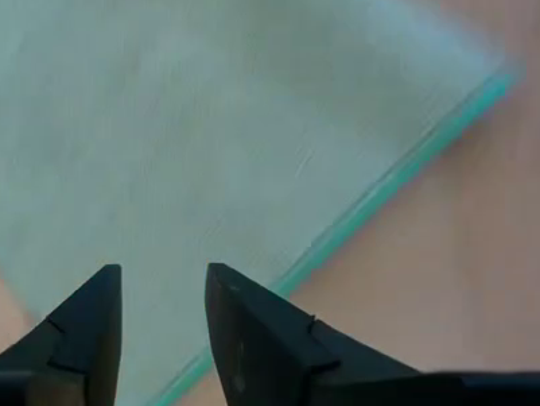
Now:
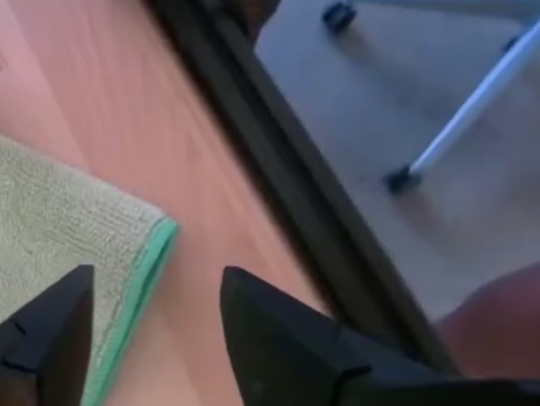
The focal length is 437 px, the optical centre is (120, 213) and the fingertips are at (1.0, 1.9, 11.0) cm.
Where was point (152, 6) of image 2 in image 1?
out of view
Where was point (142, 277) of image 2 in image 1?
[430, 149]
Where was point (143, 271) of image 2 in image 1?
[433, 145]
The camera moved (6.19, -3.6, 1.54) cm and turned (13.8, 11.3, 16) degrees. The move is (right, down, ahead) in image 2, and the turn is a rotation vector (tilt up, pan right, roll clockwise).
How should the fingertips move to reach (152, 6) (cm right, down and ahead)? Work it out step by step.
Match in image 1: out of view, so can't triangulate
Estimated depth ≈ 18.2 cm
Right of the camera = (x − centre x) × depth ÷ focal length = (152 − 120) × 18.2 ÷ 437 = 1.3 cm
Down from the camera = (y − centre y) × depth ÷ focal length = (6 − 213) × 18.2 ÷ 437 = -8.6 cm
From the fingertips = (right, down, depth) − fingertips = (1.3, -8.6, 18.2) − (1.0, 1.9, 11.0) = (0.3, -10.5, 7.2) cm
Is that point where the fingertips would close? no
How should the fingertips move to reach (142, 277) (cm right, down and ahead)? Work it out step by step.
Match in image 1: (430, 149)
Lens distortion: small
Corrected for the turn = (430, 149) rotated by (-13.8, -11.3, -16) degrees = (299, 193)
Disparity in x = 299 − 142 = 157 px
Pixels from centre = 299 − 120 = 179 px
Depth = (focal length × move right − pixels from centre × move ahead) ÷ disparity = (437 × 6.19 − 179 × 1.54) ÷ 157 = (2705.03 − 275.66) ÷ 157 = 2429.37 ÷ 157 = 15.5 cm
Right of the camera = (x − centre x) × depth ÷ focal length = (142 − 120) × 15.5 ÷ 437 = 0.8 cm
Down from the camera = (y − centre y) × depth ÷ focal length = (277 − 213) × 15.5 ÷ 437 = 2.3 cm
From the fingertips = (right, down, depth) − fingertips = (0.8, 2.3, 15.5) − (1.0, 1.9, 11.0) = (-0.2, 0.4, 4.5) cm
Is that point where the fingertips would close? no
